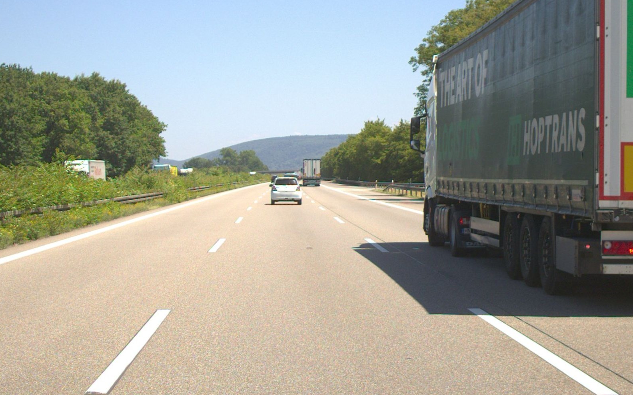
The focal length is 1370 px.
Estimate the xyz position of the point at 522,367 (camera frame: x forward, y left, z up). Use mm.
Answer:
(10970, -1644, -1352)

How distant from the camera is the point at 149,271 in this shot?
21.8 meters

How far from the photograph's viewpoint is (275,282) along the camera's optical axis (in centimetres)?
1967

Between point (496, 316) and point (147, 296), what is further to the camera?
point (147, 296)

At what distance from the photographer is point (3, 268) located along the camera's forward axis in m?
22.5

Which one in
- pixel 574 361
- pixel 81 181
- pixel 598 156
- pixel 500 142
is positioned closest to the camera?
pixel 574 361

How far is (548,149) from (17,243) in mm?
14748

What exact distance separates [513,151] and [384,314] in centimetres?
600

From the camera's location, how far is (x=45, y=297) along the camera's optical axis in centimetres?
1720

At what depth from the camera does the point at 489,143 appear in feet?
74.0

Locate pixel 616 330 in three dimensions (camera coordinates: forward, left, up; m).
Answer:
(13.61, -2.97, -1.31)

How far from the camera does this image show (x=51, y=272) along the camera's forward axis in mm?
21806

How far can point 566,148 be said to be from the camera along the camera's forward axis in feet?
54.0

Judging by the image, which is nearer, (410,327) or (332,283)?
(410,327)

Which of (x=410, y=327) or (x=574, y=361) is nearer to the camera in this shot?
(x=574, y=361)

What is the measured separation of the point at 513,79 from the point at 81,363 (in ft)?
36.0

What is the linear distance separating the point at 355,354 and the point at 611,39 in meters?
4.74

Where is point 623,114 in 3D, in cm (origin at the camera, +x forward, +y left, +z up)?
(1387, -310, 83)

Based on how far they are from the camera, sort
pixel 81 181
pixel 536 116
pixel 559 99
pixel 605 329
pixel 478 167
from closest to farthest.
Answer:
pixel 605 329
pixel 559 99
pixel 536 116
pixel 478 167
pixel 81 181

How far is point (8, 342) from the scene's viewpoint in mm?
12571

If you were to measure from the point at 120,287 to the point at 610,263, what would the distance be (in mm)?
7293

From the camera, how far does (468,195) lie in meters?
25.0

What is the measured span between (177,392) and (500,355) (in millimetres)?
3338
